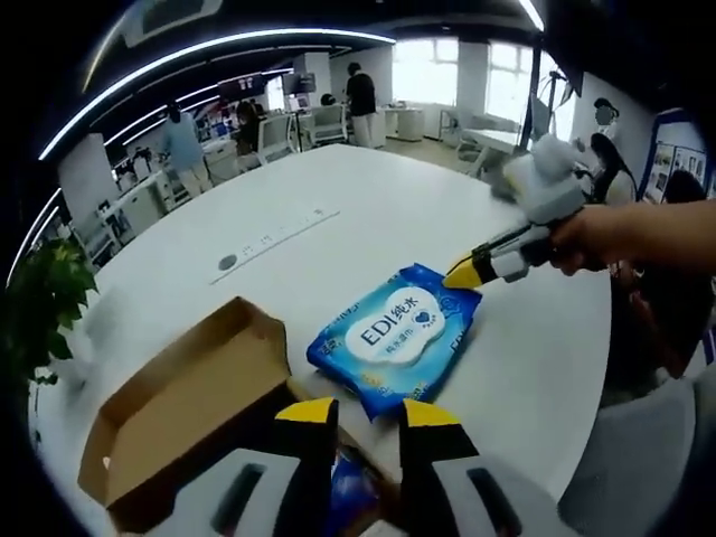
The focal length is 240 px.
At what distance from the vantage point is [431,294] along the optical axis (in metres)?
0.259

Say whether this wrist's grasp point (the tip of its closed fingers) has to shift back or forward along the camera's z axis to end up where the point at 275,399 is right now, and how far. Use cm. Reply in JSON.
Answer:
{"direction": "forward", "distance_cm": 2.1}

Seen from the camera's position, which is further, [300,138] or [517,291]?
[300,138]

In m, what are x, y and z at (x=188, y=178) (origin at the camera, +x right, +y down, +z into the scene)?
(-1.893, -1.177, 1.711)

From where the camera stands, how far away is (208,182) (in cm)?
193.9

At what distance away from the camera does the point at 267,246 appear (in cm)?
40.0

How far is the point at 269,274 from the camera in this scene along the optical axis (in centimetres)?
34.9

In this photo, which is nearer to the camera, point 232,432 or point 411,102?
point 232,432

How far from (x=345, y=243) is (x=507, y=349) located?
299 mm

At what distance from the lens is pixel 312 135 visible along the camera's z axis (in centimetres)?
241.2

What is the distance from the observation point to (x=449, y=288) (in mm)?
260

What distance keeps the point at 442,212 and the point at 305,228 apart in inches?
11.19

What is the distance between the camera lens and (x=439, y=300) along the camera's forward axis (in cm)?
25.2

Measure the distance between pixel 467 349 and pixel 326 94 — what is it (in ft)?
10.099

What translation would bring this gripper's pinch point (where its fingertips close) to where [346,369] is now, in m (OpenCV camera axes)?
(-0.018, 0.020, 0.079)

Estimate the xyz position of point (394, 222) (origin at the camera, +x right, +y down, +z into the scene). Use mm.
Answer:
(48, -131, 436)

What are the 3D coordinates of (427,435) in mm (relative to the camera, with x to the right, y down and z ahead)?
(23, 56, 76)

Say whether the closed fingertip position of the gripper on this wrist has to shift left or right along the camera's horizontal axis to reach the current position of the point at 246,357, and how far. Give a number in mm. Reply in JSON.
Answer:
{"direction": "left", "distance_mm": 113}

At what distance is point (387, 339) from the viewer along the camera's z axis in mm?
220

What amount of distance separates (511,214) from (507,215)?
20mm

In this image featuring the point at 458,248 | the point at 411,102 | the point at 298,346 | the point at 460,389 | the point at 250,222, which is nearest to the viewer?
the point at 460,389

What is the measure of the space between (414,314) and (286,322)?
0.159 meters

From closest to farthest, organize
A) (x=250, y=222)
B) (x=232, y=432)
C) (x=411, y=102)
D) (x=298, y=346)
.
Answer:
(x=232, y=432) < (x=298, y=346) < (x=250, y=222) < (x=411, y=102)

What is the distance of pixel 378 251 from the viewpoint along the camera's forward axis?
14.79 inches

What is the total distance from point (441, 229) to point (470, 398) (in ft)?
1.013

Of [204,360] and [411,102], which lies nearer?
[204,360]

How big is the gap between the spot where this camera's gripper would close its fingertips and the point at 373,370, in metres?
0.080
